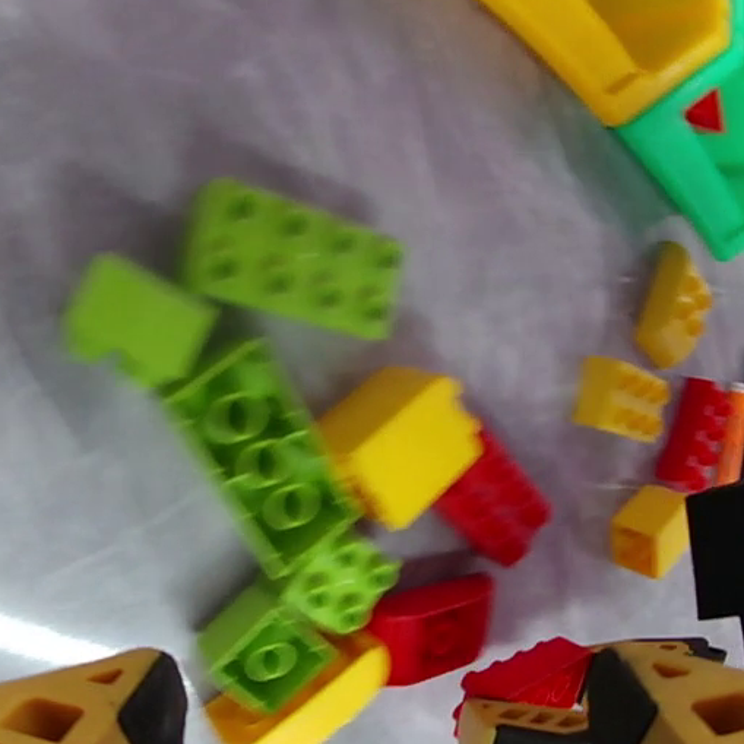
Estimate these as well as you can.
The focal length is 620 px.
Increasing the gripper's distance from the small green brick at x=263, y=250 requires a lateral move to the right.
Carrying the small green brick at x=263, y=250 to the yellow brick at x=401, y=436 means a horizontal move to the right in the frame.
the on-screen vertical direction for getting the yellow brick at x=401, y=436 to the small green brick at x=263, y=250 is up
